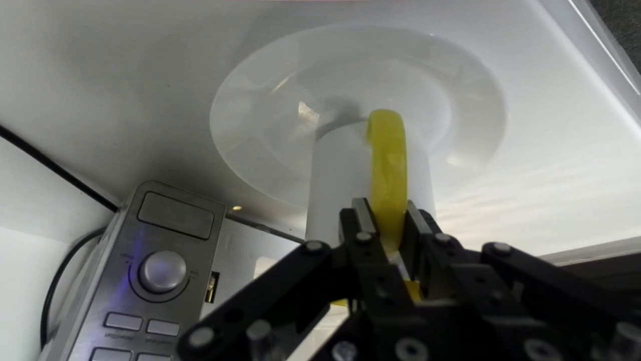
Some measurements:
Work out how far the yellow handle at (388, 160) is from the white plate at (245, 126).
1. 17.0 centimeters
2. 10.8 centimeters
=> 2
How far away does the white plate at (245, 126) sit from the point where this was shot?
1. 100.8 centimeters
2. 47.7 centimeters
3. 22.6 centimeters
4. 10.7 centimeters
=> 3
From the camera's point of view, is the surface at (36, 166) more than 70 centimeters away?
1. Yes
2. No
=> 2
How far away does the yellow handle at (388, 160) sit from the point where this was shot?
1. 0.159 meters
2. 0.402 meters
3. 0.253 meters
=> 1
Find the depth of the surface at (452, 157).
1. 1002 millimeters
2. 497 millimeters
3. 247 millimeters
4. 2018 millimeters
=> 3
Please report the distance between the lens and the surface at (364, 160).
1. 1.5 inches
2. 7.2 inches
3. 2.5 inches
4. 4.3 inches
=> 2
